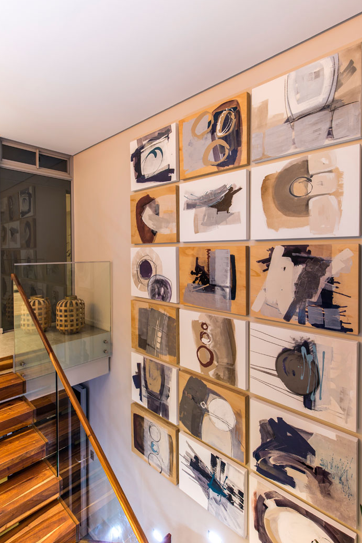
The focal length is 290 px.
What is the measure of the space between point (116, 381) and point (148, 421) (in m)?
0.58

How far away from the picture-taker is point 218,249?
77.7 inches

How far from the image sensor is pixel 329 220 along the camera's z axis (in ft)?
4.80

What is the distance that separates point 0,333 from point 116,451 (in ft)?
5.76

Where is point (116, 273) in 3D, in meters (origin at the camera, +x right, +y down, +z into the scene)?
(-0.64, 0.02, 2.96)

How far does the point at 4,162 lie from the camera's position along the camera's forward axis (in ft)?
10.3

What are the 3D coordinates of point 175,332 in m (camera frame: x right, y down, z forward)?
(-0.04, 0.48, 2.33)

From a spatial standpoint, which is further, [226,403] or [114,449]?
[114,449]

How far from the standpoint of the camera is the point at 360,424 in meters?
1.48

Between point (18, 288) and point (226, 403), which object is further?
point (18, 288)

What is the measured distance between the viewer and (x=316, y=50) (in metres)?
1.51

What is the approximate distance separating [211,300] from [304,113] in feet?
4.17

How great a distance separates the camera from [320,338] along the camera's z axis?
155 cm

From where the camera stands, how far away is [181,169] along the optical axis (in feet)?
7.17

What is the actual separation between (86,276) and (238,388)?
1808 millimetres

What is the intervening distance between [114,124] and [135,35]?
3.95ft

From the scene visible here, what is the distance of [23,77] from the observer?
6.50 feet

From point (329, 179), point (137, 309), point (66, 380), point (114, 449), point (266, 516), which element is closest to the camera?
point (329, 179)

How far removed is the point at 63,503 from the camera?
2256 mm

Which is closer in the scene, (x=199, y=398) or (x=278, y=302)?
(x=278, y=302)

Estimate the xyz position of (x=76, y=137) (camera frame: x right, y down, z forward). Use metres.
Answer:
(-1.11, -1.42, 3.03)

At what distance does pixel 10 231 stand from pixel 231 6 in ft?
9.71

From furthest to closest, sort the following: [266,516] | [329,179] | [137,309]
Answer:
[137,309] > [266,516] > [329,179]
